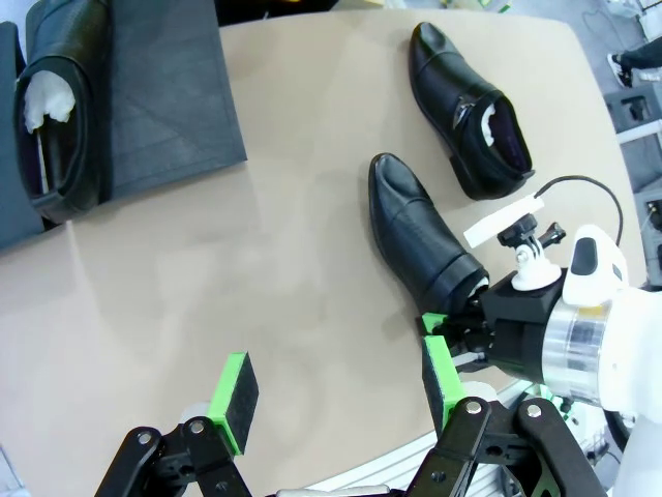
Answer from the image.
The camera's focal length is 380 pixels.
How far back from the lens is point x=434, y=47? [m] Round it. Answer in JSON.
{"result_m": 0.46}

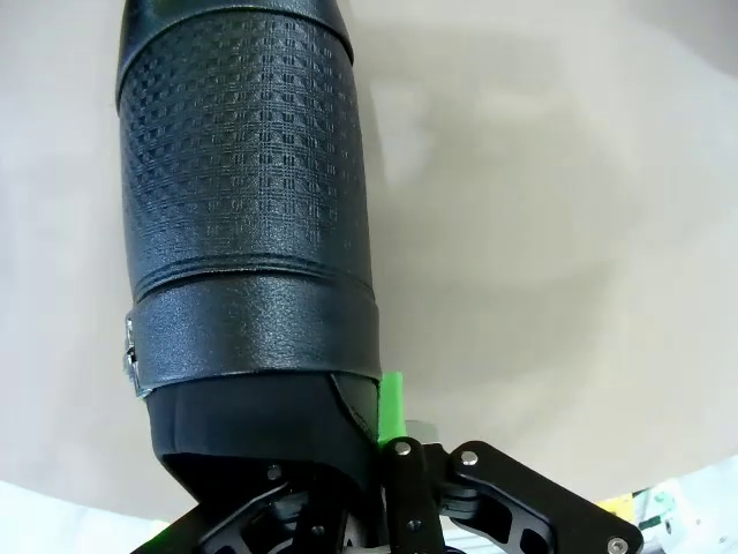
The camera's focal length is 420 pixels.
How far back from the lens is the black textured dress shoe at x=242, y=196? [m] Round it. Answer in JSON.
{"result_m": 0.09}

